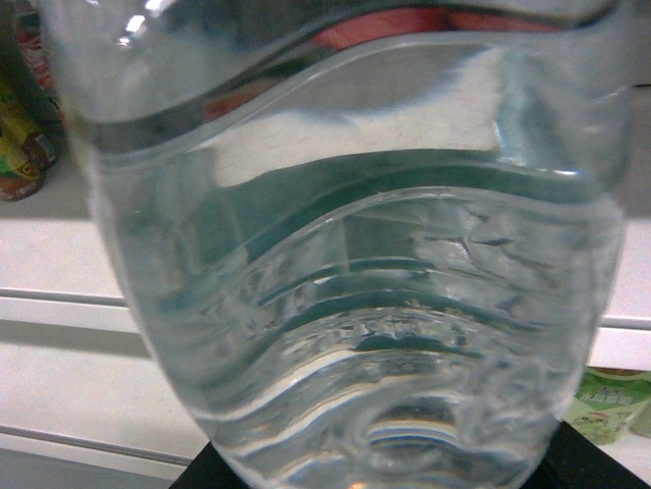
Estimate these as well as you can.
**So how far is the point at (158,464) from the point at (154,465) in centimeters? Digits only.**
0.7

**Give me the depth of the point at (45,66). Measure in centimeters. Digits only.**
42.3

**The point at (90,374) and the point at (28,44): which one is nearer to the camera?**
point at (28,44)

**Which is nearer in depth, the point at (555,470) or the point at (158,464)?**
point at (555,470)

